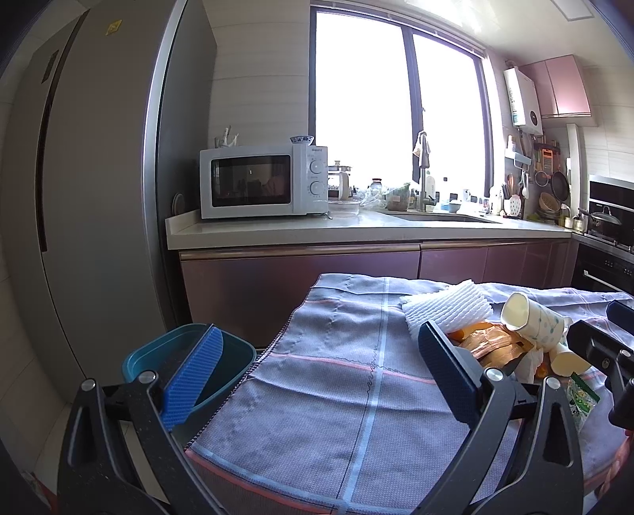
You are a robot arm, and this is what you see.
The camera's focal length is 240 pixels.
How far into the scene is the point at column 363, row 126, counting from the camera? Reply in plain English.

Roughly 123.8 cm from the viewpoint.

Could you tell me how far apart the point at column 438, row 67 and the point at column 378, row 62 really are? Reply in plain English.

Roughly 50.0 cm in a straight line.

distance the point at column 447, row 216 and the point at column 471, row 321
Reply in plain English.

The distance is about 114.3 cm.

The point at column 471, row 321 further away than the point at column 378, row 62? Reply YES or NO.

NO

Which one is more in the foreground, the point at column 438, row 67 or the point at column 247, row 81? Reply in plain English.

The closer one is the point at column 247, row 81.

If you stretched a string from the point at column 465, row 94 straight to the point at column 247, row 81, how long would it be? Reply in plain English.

That's roughly 153.3 cm.

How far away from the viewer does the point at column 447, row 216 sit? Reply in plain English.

Approximately 121.9 cm.

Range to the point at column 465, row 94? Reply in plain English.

Looks like 128.5 cm.

